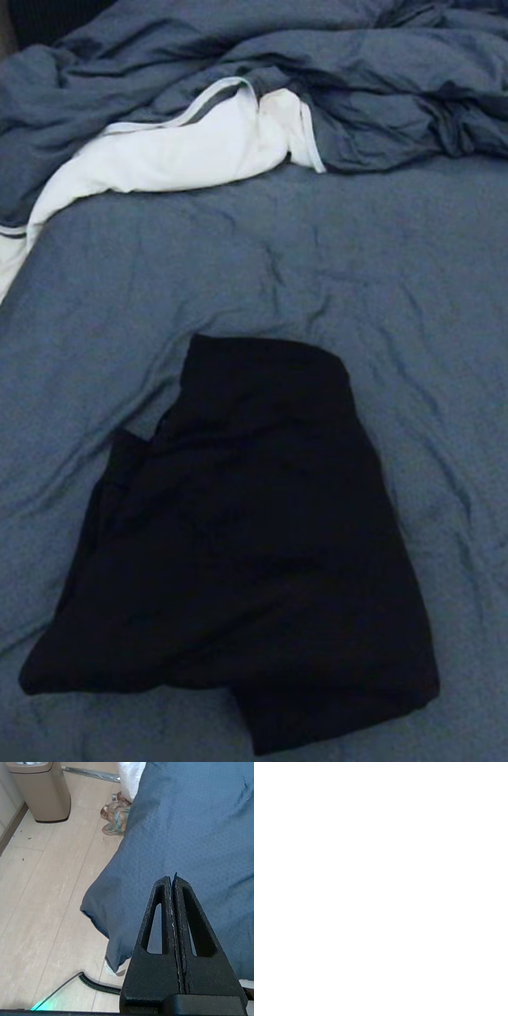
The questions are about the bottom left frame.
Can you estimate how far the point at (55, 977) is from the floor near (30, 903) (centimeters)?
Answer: I get 25.5cm.
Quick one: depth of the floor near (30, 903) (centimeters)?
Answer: Estimated at 77.7cm.
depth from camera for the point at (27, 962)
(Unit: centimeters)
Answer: It's about 68.7cm away.
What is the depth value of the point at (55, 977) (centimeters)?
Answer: It's roughly 66.6cm from the lens.
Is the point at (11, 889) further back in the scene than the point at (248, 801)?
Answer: Yes
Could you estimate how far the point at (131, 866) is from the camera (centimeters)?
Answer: I'd say 34.4cm.
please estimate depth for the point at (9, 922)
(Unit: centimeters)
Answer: I'd estimate 74.7cm.
